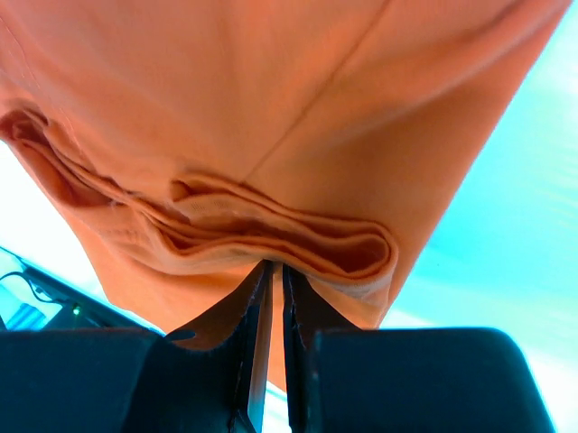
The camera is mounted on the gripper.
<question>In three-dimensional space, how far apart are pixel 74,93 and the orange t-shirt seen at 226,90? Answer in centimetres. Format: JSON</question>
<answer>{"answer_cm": 6.4}</answer>
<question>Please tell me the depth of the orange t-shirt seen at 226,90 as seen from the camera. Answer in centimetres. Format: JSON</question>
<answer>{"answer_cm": 9.3}</answer>
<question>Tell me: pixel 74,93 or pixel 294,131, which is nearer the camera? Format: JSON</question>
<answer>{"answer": "pixel 294,131"}</answer>
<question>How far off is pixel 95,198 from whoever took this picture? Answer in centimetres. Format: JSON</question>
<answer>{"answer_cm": 15.9}</answer>
